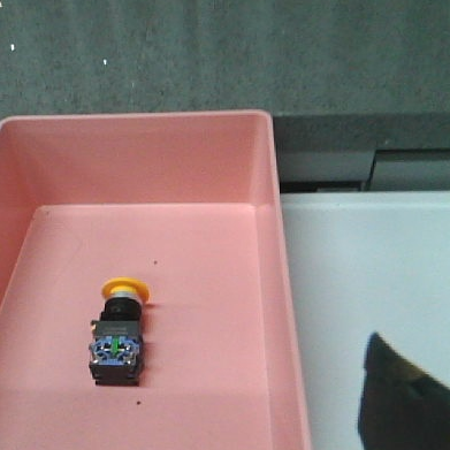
Depth-wise, along the approach, the pink bin at (283, 326) lies in front of the fingers by 7.8 in.
Distance from the claw tips to the button at (119, 333) is estimated at 11.7 in.
Measured left/right from the fingertips, the pink bin at (283, 326) sits 2.7 in right.
